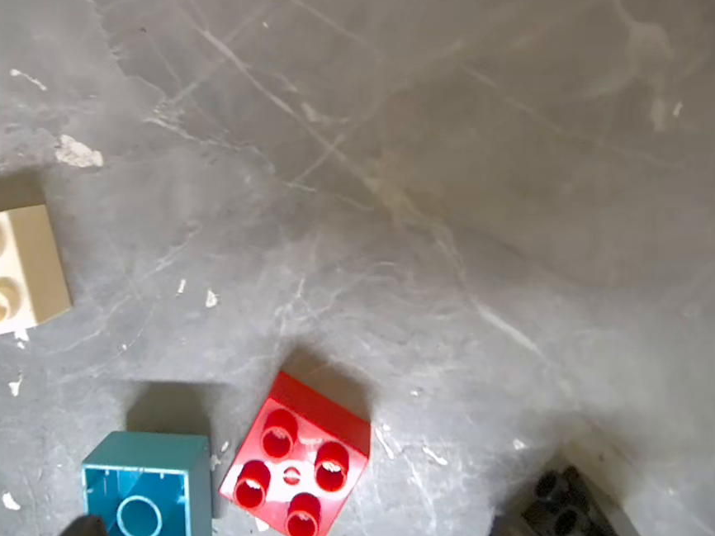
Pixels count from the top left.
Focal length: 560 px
To line the teal square brick located at (144, 472) up horizontally with the small red studded plastic brick located at (298, 466) in the image, which way should it slide, left or right? right
If a zoomed-in crop is centered on the teal square brick located at (144, 472) and I want it on the small red studded plastic brick located at (298, 466) instead, which way do I slide the crop, left or right? right
